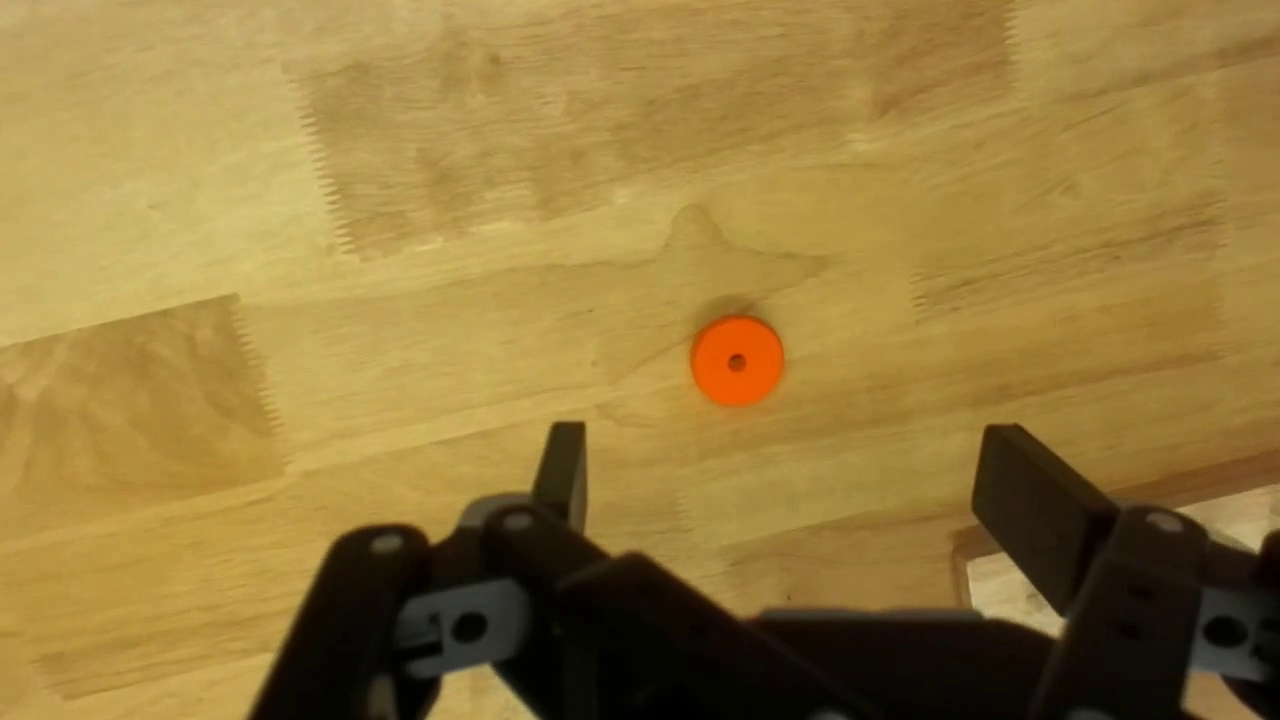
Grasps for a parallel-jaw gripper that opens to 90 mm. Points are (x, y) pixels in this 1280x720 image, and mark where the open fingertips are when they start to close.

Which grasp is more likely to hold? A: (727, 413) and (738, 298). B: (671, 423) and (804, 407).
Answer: A

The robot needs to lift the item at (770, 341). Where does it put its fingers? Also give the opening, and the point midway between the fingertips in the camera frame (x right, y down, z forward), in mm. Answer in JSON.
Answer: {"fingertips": [[679, 402], [790, 307]], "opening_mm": 60, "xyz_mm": [38, -3, 303]}

